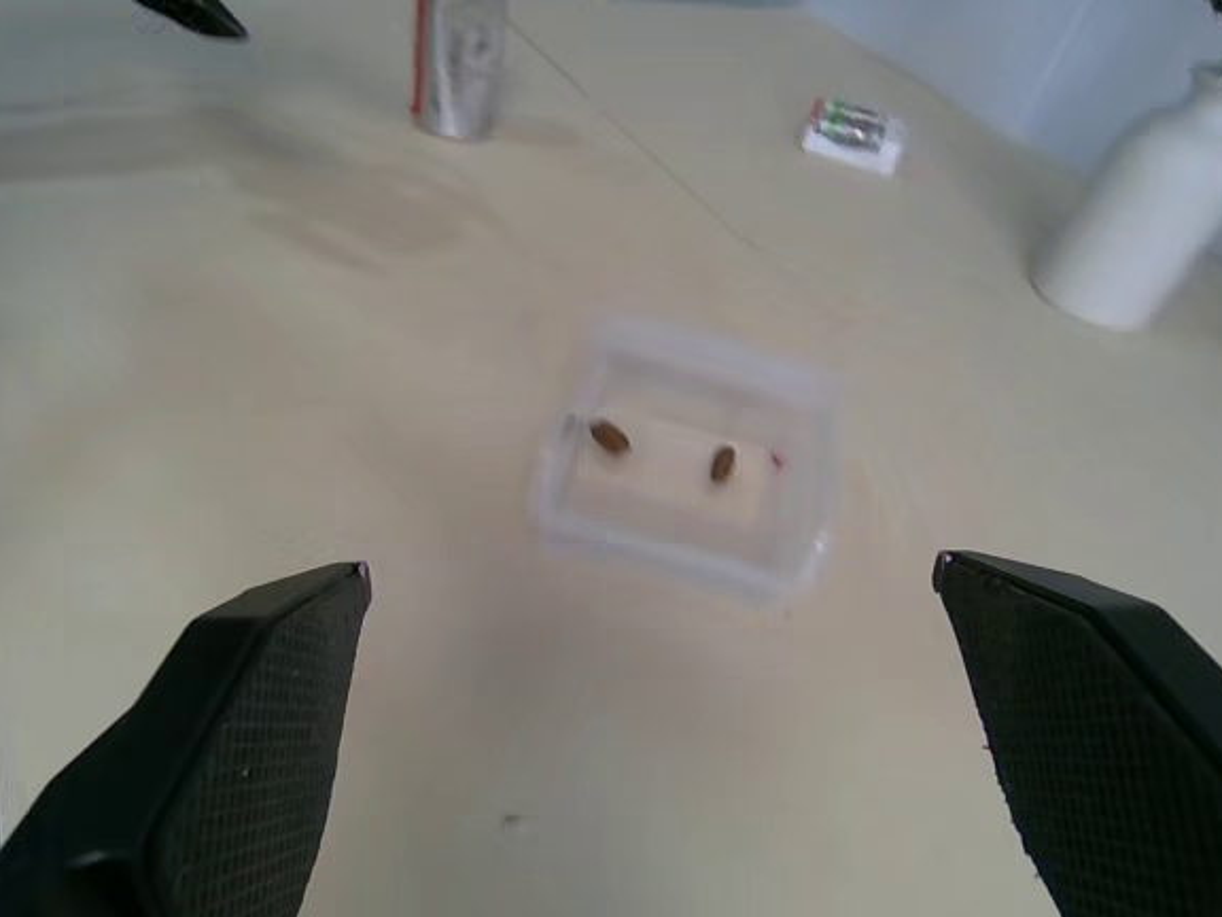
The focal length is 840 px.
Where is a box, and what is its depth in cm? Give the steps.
Position in the image: (692, 480)
Endpoints: (561, 416), (833, 493)
Apparent span = √((833 − 561)² + (493 − 416)²) = 283 px
Physical span ≈ 11.7 cm
Depth = focal length × physical span ÷ apparent span = 840 × 11.7 ÷ 283 = 34.7 cm
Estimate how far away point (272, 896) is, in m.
0.07
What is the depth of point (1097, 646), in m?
0.07
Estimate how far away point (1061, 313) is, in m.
0.51
